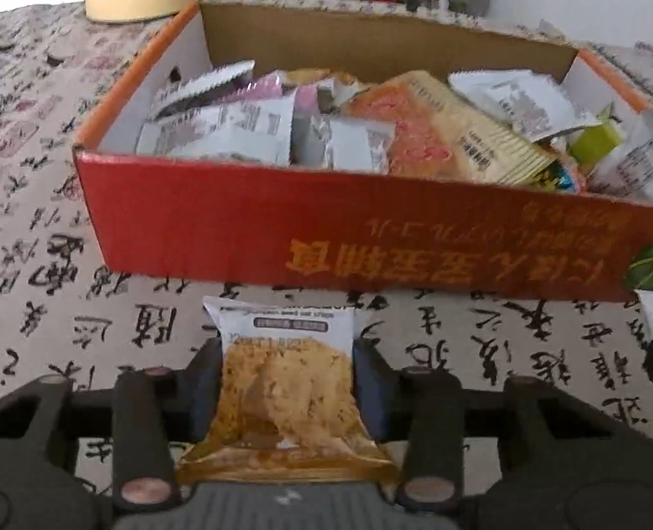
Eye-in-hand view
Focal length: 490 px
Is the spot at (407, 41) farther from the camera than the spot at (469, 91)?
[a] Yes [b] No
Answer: a
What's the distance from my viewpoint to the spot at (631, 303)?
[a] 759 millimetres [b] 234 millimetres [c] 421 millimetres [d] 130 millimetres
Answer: b
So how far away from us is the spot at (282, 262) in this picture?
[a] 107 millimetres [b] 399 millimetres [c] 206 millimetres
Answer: c
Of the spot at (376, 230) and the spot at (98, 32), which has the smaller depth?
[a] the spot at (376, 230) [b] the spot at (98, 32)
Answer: a
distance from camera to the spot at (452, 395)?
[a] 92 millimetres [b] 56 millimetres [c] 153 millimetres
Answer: a
